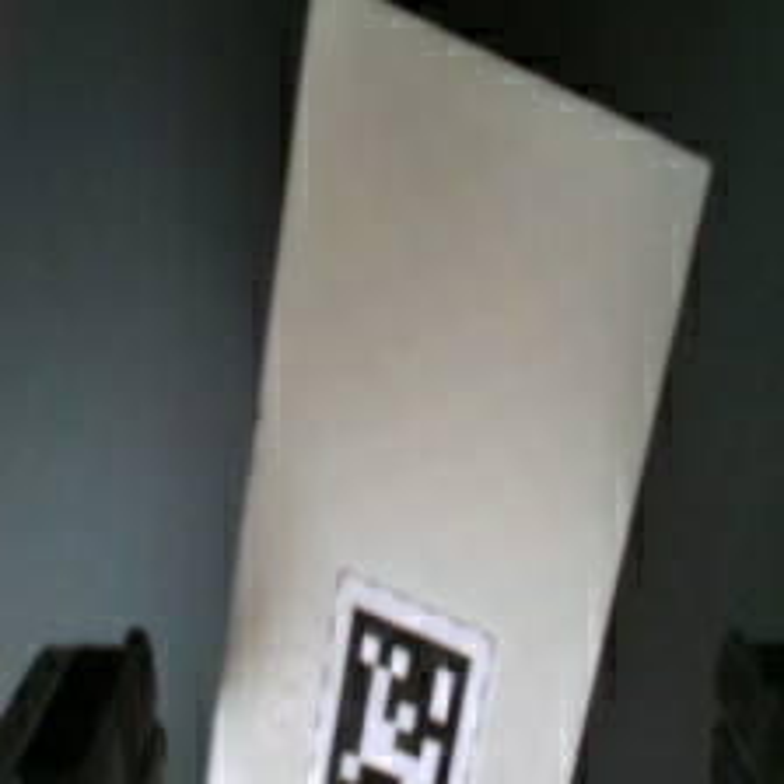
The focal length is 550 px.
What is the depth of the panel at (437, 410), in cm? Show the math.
Actual span ~ 6.0 cm
Edges: (265, 388), (650, 439)
Span in pixels = sqrt((650 - 265)**2 + (439 - 388)**2) = 388 px
Depth = focal length * actual span / span in pixels = 550 * 6.0 / 388 = 8.5 cm
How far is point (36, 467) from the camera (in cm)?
12.0
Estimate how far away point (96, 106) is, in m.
0.110
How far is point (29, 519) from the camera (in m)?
0.122
